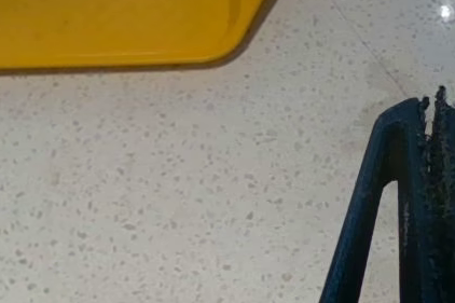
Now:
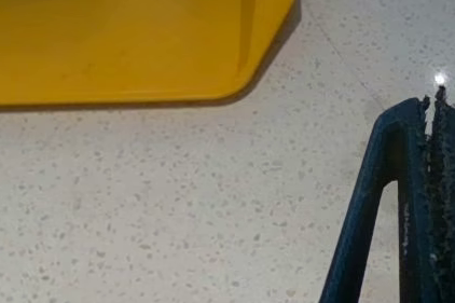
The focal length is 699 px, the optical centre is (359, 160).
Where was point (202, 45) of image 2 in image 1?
[188, 0]
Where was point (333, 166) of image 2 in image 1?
[333, 136]
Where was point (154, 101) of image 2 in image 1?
[137, 65]
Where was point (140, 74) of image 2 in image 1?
[121, 34]
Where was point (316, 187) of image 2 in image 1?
[314, 159]
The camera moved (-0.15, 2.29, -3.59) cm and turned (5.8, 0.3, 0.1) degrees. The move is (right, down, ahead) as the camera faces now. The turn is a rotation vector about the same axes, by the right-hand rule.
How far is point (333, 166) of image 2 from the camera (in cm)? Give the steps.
Match in image 1: (333, 136)
Lens distortion: small
With the camera's turn undone = (333, 136) rotated by (-5.8, -0.3, -0.1) degrees = (329, 207)
Parallax in y = 207 - 166 = 41 px
Pixels from centre = 207 - 160 = 47 px
Depth = (focal length * move down - pixels from centre * move ahead) / parallax = (699 * 2.29 - 47 * (-3.59)) / 41 = (1600.71 - (-168.73)) / 41 = 1769.44 / 41 = 43.2 cm
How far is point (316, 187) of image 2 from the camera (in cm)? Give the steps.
Match in image 1: (314, 159)
Lens distortion: small
With the camera's turn undone = (314, 159) rotated by (-5.8, -0.3, -0.1) degrees = (310, 230)
Parallax in y = 230 - 187 = 43 px
Pixels from centre = 230 - 160 = 70 px
Depth = (focal length * move down - pixels from centre * move ahead) / parallax = (699 * 2.29 - 70 * (-3.59)) / 43 = (1600.71 - (-251.3)) / 43 = 1852.01 / 43 = 43.1 cm
